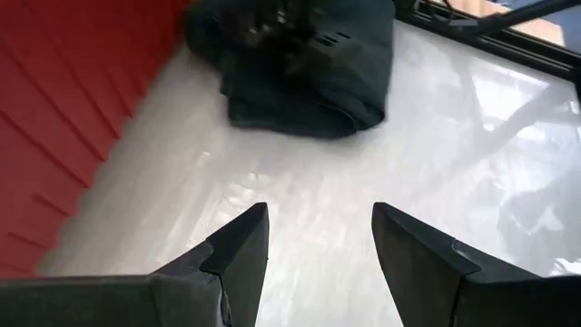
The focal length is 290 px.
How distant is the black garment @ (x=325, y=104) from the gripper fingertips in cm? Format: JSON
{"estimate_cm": 31.2}
